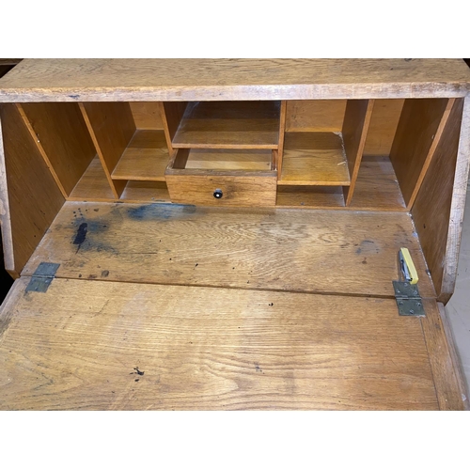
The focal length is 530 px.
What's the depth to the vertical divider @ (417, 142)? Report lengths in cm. 103.0 cm
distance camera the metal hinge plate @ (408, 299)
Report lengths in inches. 37.4 in
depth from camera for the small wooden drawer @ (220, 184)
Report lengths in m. 1.068 m
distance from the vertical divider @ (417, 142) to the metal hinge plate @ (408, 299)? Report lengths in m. 0.310 m
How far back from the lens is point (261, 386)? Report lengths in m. 0.869 m
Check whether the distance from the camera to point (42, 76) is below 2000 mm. Yep
